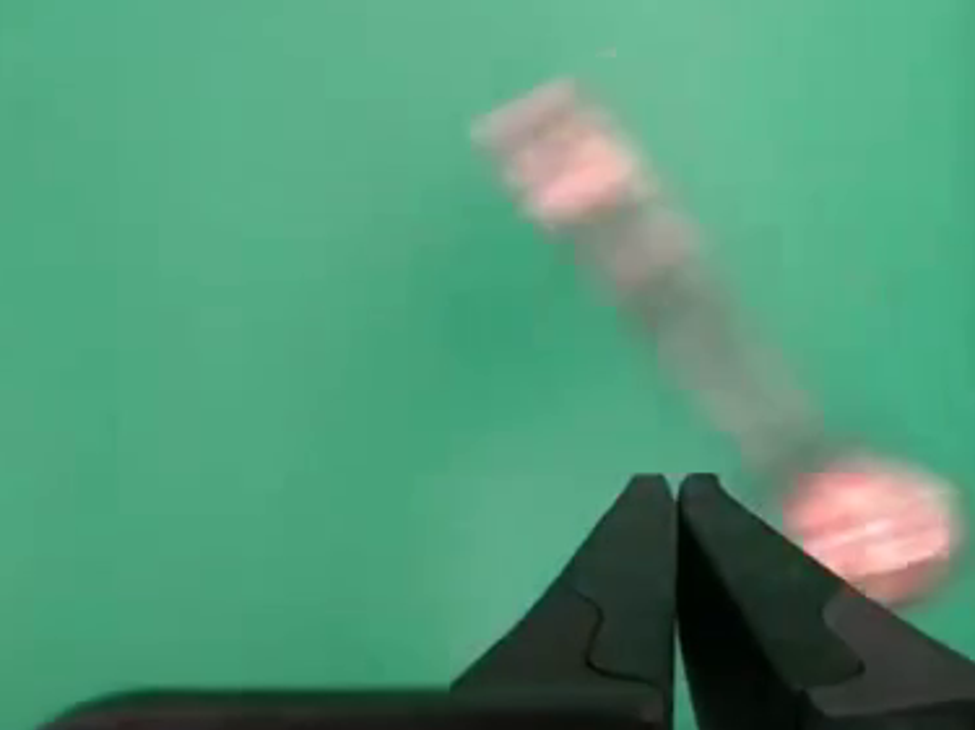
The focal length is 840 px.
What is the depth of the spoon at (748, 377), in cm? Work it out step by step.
Real span ≈ 15.6 cm
Edges: (501, 105), (936, 584)
Span in pixels = √((936 − 501)² + (584 − 105)²) = 647 px
Distance from the camera = focal length × real span ÷ span in pixels = 840 × 15.6 ÷ 647 = 20.3 cm
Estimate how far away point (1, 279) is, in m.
0.17
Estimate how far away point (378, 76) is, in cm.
17.2
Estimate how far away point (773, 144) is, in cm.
18.5
